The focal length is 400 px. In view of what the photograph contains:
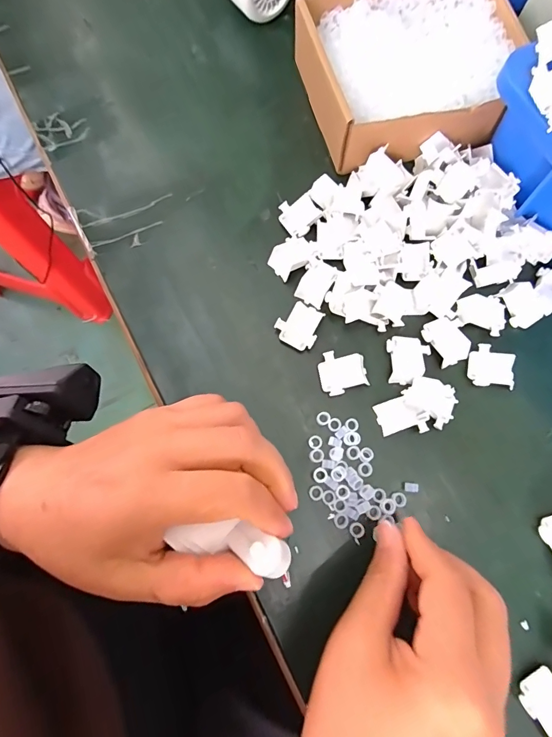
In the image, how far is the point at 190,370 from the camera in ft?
0.919

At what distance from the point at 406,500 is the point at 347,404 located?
0.233 feet

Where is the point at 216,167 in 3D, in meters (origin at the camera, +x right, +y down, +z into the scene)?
(-0.047, -0.165, 0.318)

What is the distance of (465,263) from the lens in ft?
0.930

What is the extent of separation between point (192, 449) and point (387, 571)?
119 mm

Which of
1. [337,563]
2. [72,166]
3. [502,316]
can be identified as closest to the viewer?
[337,563]

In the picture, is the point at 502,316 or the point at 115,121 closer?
the point at 502,316

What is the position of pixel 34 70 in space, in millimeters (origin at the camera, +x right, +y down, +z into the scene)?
(-207, -257, 342)

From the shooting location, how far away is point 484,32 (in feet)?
0.969

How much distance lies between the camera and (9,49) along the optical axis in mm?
350

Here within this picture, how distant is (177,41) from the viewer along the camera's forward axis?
13.61 inches

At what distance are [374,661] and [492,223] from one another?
27.0 cm

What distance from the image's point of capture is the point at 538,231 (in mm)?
275

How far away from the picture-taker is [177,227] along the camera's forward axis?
30.6 centimetres

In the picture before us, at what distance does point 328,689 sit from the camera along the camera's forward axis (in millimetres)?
182

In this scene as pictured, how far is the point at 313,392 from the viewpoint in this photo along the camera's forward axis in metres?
0.273

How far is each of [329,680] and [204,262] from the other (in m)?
0.259

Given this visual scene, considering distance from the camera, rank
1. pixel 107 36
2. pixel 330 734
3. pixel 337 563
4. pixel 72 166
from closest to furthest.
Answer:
pixel 330 734 < pixel 337 563 < pixel 72 166 < pixel 107 36

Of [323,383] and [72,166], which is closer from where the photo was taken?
[323,383]

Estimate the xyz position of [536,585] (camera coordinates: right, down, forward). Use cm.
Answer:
(16.3, 13.4, 24.6)

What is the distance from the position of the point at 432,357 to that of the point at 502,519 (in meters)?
0.112

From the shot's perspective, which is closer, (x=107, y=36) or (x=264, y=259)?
(x=264, y=259)

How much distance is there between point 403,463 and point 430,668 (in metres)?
0.115
